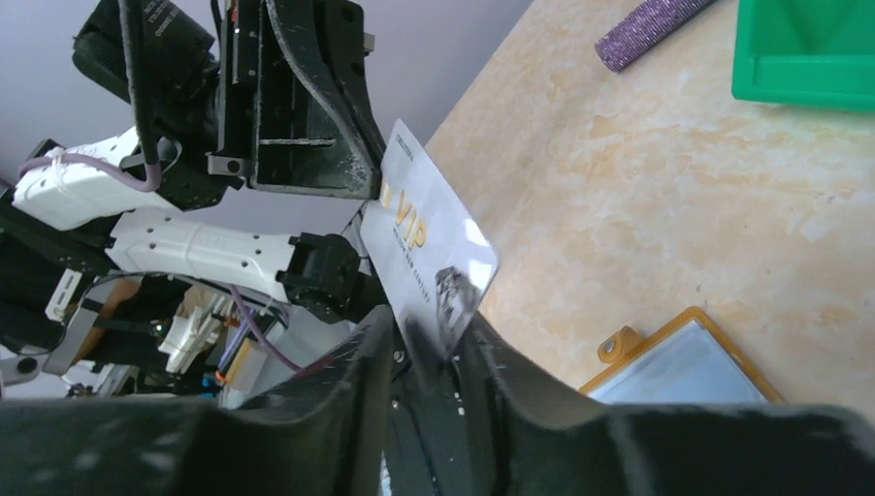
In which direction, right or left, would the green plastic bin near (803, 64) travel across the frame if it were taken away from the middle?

right

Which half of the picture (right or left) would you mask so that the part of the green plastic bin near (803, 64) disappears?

right

